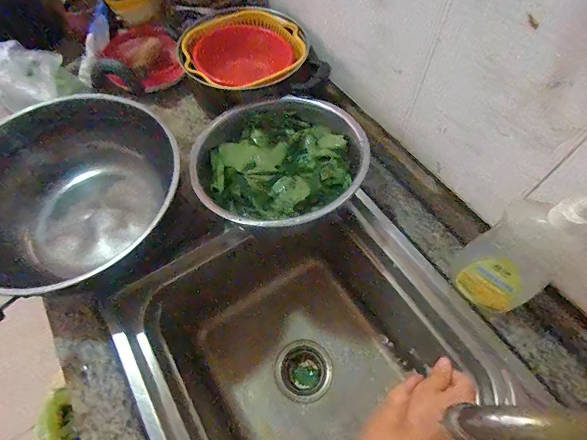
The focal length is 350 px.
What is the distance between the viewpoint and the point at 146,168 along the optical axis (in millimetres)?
671

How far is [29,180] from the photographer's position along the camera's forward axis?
0.569m

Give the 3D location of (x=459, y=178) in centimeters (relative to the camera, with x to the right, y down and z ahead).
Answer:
(25.4, -6.4, 53.4)

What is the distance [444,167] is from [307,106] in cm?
25.2

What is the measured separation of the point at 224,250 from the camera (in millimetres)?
574

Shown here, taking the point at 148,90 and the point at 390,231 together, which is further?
the point at 148,90

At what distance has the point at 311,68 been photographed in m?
0.619

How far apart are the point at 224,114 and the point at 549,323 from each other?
1.876 feet

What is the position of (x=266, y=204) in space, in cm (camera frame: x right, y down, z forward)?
(-4.1, -2.4, 53.1)

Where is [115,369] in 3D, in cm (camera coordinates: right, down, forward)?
(-24.7, 20.7, 48.4)

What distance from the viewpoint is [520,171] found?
1.452 feet

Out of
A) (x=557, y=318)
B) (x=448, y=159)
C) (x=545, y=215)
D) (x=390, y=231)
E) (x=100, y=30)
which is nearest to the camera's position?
(x=545, y=215)

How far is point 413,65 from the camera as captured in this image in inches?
19.70

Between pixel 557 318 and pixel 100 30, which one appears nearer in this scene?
pixel 557 318

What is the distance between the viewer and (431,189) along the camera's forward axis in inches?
23.15

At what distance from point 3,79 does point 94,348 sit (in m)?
0.520

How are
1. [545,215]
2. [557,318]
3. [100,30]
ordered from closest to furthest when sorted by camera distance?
1. [545,215]
2. [557,318]
3. [100,30]

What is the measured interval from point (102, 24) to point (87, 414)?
702 millimetres

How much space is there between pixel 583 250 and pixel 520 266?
62mm

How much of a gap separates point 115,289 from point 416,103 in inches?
21.07

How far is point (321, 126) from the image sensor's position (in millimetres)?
606

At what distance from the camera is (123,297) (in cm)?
52.2

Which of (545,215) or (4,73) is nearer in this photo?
(545,215)
